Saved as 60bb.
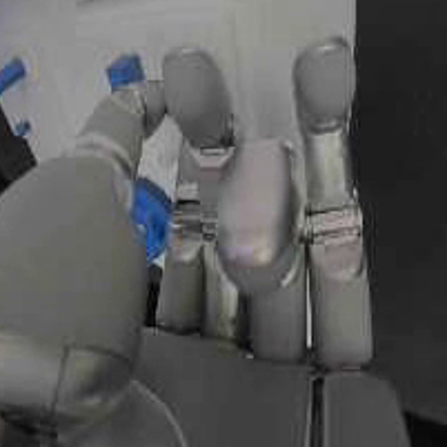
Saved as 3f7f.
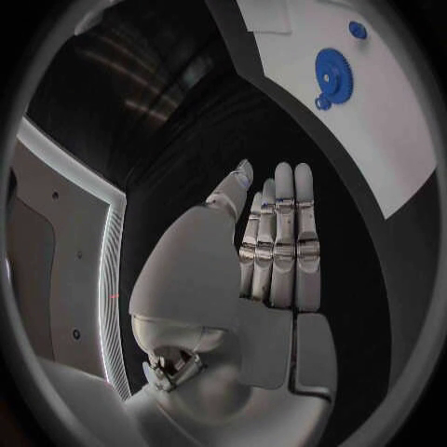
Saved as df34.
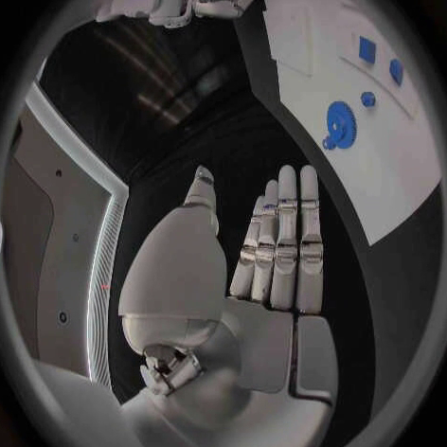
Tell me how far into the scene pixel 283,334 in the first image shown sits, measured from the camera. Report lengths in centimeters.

8.3 cm

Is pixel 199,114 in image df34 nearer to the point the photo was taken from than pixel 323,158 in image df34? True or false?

False

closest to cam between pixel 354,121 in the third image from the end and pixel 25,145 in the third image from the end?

Pixel 354,121 in the third image from the end

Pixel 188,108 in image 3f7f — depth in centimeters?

101.0 cm

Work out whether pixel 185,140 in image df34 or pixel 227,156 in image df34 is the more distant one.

Pixel 185,140 in image df34

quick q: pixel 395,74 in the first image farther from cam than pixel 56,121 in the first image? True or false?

False

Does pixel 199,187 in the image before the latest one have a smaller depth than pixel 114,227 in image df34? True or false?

True

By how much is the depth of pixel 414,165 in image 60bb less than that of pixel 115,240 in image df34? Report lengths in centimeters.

105.0 cm

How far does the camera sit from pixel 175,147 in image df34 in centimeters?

127.3 cm

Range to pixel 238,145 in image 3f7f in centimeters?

80.9 cm

